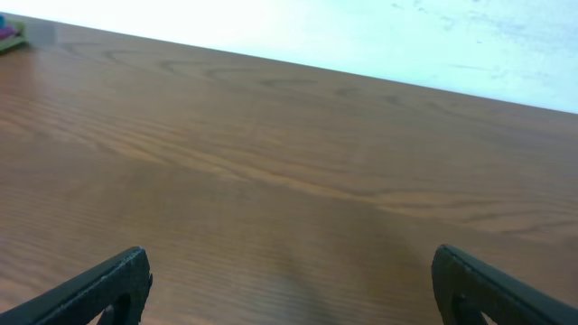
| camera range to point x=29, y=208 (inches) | 11.1 |
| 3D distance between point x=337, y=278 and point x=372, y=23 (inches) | 18.5 |
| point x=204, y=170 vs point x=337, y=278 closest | point x=337, y=278 |
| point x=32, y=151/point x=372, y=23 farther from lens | point x=372, y=23 |
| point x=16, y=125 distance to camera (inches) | 14.6 |
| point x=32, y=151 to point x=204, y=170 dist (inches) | 8.0 |
